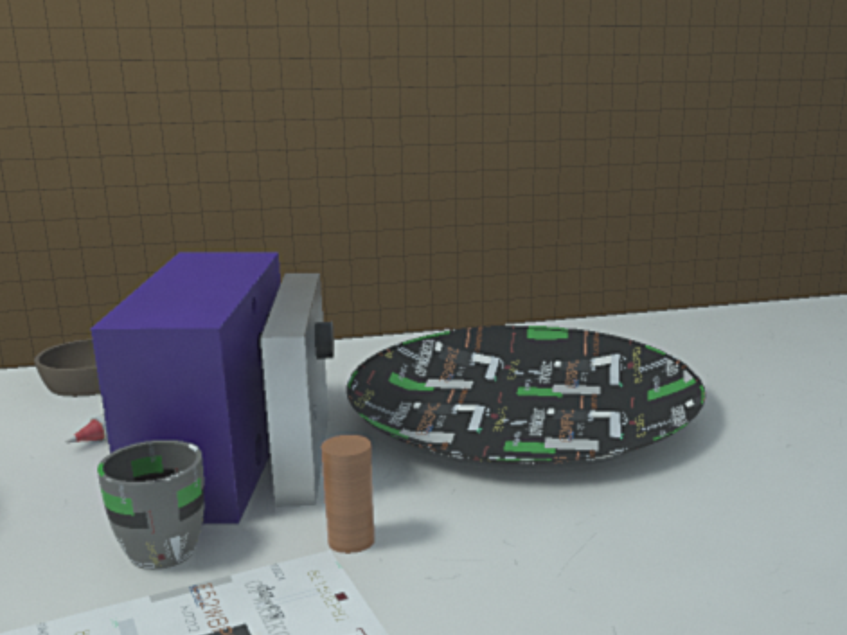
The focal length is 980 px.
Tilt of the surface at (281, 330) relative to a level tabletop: 1 degree
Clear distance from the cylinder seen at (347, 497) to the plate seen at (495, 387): 6.6cm
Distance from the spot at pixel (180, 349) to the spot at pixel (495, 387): 26.3cm
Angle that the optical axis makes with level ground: 18 degrees
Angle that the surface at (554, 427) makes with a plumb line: 90 degrees
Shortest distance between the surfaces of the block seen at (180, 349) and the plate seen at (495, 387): 3.9cm
